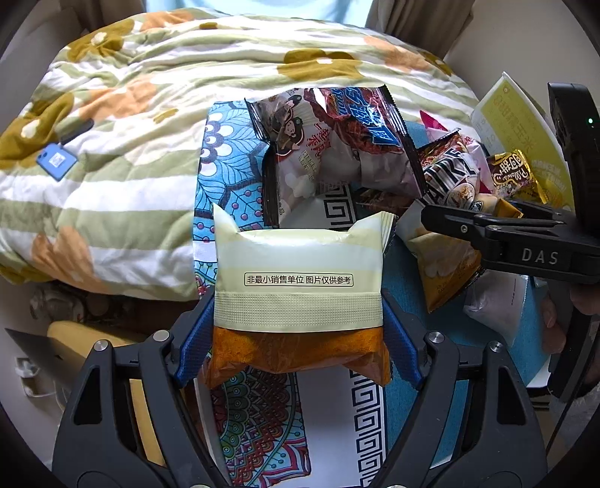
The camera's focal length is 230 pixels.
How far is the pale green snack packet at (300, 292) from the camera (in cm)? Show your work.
True size ≈ 4.1 cm
Edge pixels: (299, 332), (303, 229)
Size in pixels = √((303 − 299)² + (332 − 229)²) = 103 px
Depth = focal length × true size / size in pixels = 230 × 4.1 / 103 = 9.2 cm
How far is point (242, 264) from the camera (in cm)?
8.8
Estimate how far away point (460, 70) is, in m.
0.806
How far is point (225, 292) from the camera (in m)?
0.087
